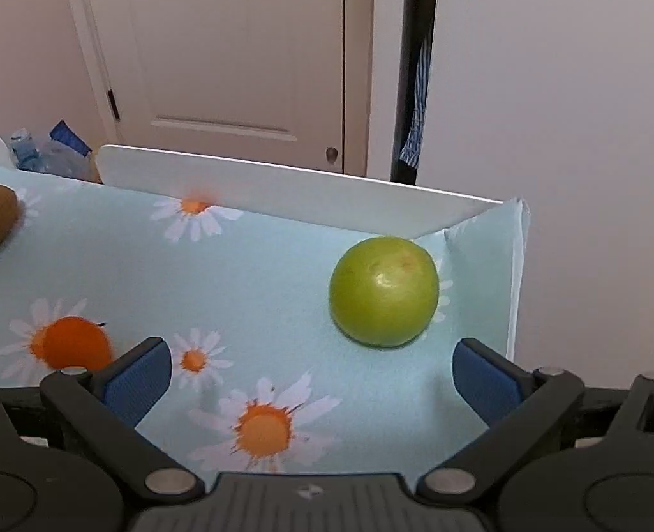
> Please compute the straight-line distance between pixel 538,422 and pixel 195,106.
[a] 55.9in
[b] 115.9in
a
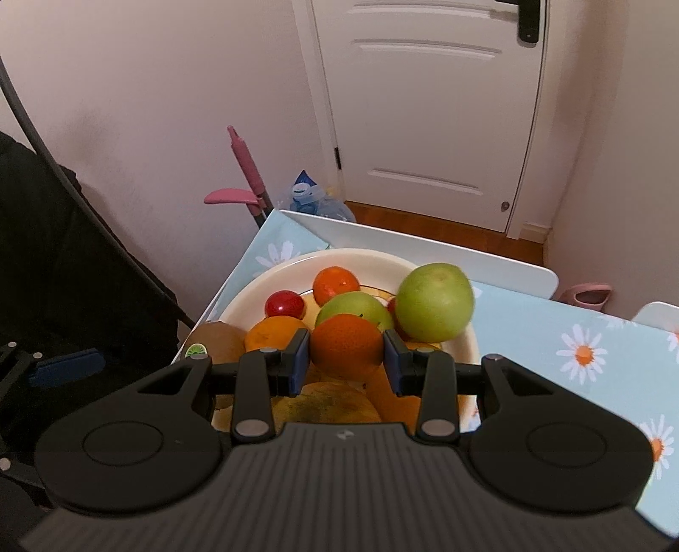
> Please compute the straight-line distance between pixel 492,278 and pixel 459,291.
[a] 3.8in
[b] 2.1in
a
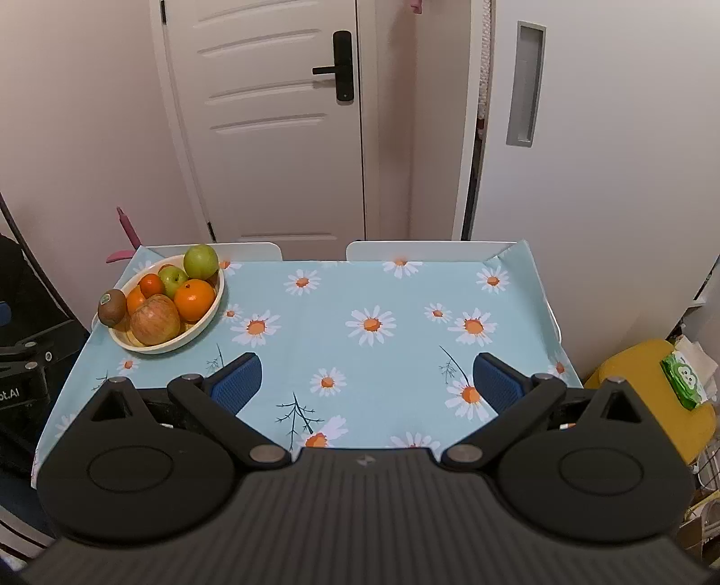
> Please compute the straight-line distance between pixel 406,127 and pixel 327,272.
[a] 73.0in
[b] 36.6in
b
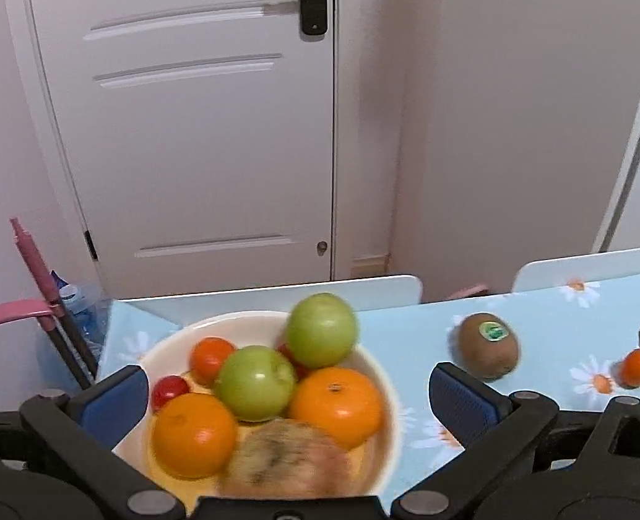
> Please compute the straight-line distance between pixel 257,493 and pixel 168,327.
[a] 5.7in
[b] 11.2in
[c] 8.0in
c
